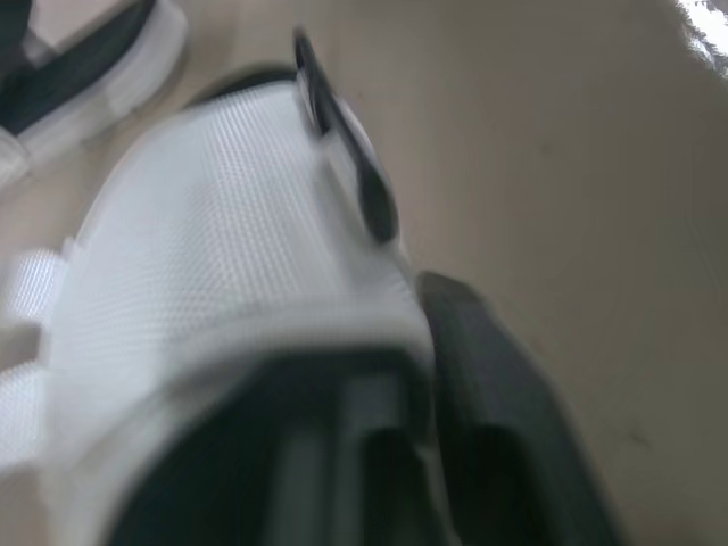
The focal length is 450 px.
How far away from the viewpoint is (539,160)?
13.0 cm

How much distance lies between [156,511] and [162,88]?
268 mm

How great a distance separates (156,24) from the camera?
0.26 metres

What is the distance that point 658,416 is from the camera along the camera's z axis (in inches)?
3.52

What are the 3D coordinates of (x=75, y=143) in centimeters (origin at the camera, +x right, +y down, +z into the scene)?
(-18.8, -8.3, 28.4)

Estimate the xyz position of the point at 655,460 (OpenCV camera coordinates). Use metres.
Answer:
(0.056, 0.037, 0.086)

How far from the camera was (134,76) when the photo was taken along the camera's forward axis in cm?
26.0

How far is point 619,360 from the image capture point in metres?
0.10

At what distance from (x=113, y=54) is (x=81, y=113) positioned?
4.2 cm

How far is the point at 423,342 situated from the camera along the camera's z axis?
0.07 m

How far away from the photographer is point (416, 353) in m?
0.07

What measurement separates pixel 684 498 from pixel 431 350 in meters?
0.06

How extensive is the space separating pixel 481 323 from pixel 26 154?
0.33 metres

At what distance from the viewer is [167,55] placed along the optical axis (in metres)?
0.27

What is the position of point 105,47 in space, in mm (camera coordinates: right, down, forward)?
(-153, -131, 258)

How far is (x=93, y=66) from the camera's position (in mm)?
256

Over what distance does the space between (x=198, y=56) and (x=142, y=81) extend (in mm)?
37
